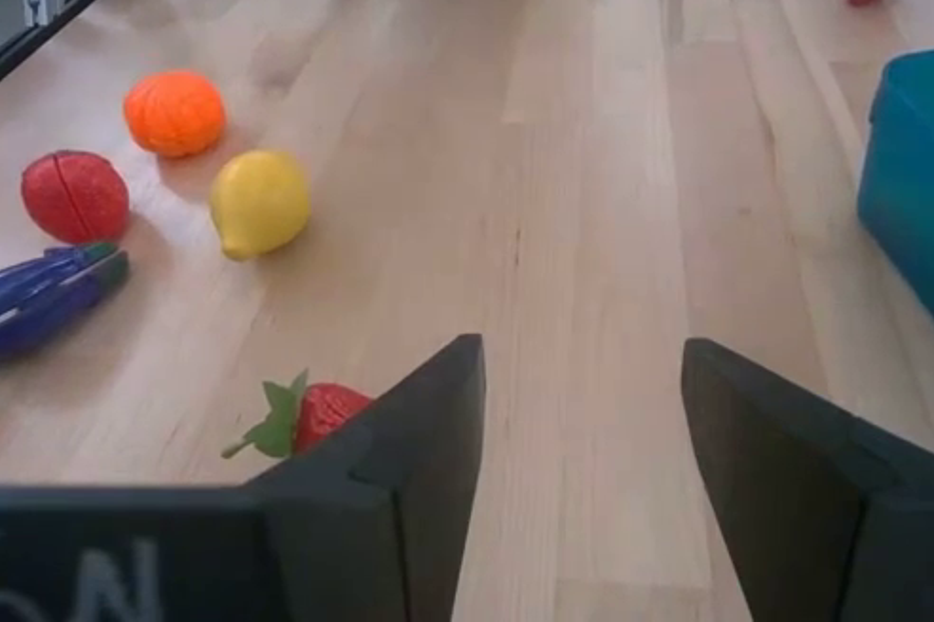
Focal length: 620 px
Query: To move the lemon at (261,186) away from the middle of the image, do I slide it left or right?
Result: left
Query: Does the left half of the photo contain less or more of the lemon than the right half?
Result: more
